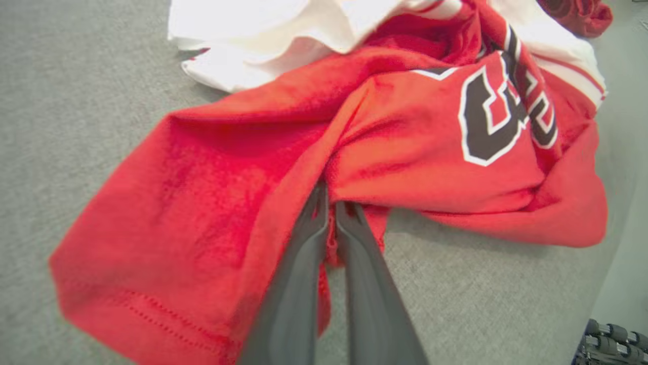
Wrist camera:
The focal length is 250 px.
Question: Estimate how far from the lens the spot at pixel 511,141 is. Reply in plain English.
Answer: From the lens, the spot at pixel 511,141 is about 12.0 centimeters away.

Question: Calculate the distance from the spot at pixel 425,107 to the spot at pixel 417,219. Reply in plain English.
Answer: Between the spot at pixel 425,107 and the spot at pixel 417,219, the distance is 6.2 centimeters.

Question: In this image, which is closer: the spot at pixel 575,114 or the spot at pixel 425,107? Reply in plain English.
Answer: Between the spot at pixel 575,114 and the spot at pixel 425,107, the one closer to the camera is the spot at pixel 425,107.

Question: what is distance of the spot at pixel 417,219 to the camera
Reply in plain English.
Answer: The image puts the spot at pixel 417,219 at a depth of 13.2 centimeters.

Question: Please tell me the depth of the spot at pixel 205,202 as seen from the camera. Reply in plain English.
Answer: The distance between the lens and the spot at pixel 205,202 is 11.1 centimeters.

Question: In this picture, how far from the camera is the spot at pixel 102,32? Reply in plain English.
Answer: The camera is separated from the spot at pixel 102,32 by 14.3 centimeters.

